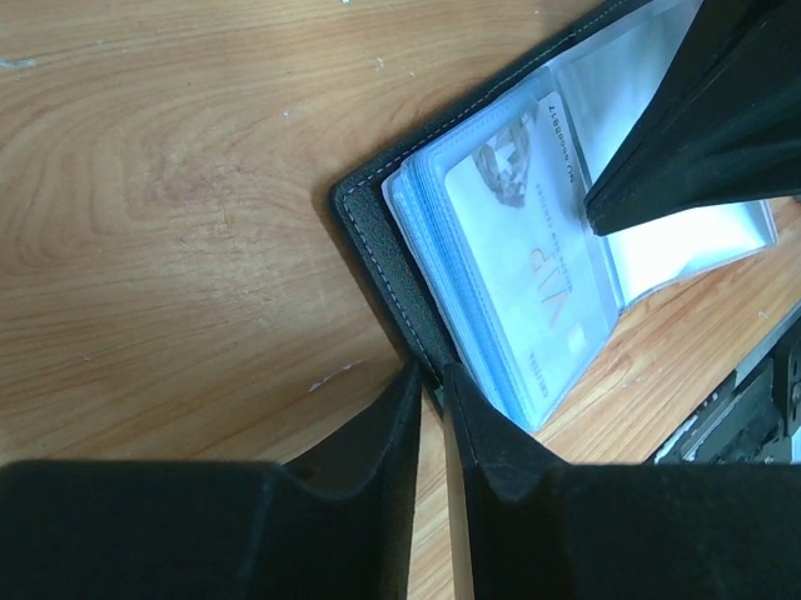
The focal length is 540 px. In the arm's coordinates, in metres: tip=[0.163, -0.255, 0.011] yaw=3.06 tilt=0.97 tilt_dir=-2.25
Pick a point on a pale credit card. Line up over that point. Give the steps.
Pale credit card: at (516, 186)
Where the gripper would land: (428, 372)
Gap right in the picture ≈ 0.023 m
Gap up in the picture ≈ 0.051 m
Picture right, in the arm's axes = (cos(yaw), sin(yaw)) = (cos(3.06), sin(3.06)) = (-0.997, 0.082)
Picture up, in the arm's axes = (-sin(yaw), cos(yaw)) = (-0.082, -0.997)
Move = gap right × picture right + gap up × picture up = 0.023 × (-0.997, 0.082) + 0.051 × (-0.082, -0.997) = (-0.027, -0.049) m
Goal = tip + move = (0.163, -0.255) + (-0.027, -0.049) = (0.136, -0.304) m
Distance to move = √((-0.027)² + (-0.049)²) = 0.056 m
Lined up before the move (within 0.02 m)? 0.056 ≥ 0.02, so no
